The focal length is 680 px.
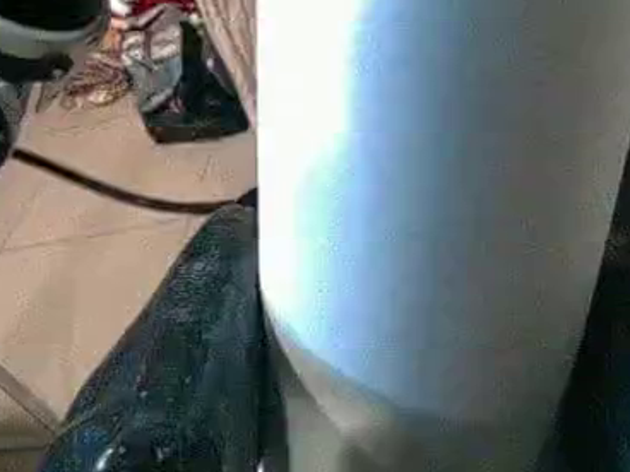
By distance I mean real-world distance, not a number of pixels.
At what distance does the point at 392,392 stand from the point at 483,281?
0.046 ft

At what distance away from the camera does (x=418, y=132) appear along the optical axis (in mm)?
54

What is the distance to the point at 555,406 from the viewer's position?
0.070 meters

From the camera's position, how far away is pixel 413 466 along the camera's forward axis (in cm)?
6.8

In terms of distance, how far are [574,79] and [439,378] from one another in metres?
0.029

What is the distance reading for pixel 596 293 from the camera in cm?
6.9

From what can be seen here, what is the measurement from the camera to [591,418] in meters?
0.068

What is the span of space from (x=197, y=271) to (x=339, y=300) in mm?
15

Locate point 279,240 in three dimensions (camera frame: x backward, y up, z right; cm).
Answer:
(-6.4, 0.0, -0.3)

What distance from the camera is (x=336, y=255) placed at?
6.0 centimetres

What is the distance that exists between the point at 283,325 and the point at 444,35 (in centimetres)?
3.2

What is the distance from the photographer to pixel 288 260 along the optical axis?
6.4 cm

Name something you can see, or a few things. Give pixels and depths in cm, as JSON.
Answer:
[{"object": "leg", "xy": [469, 115], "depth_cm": 5.2}]

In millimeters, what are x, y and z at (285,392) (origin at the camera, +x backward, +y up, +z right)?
(-70, -16, -3)

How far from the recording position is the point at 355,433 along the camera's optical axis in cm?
6.7
